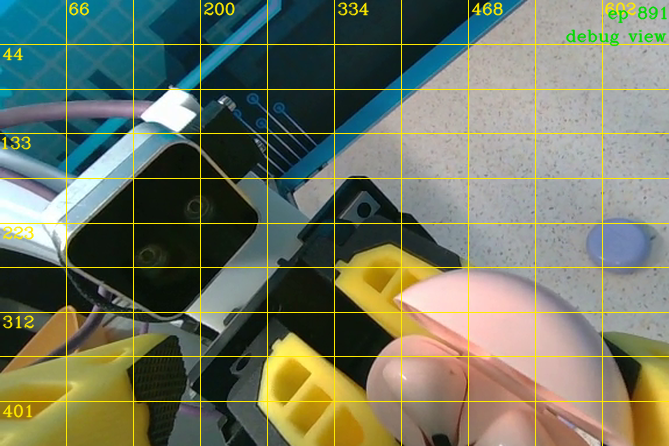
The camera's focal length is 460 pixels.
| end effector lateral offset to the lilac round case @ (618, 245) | 20.6 centimeters right. |
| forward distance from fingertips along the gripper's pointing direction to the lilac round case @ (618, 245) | 25.7 centimeters. |
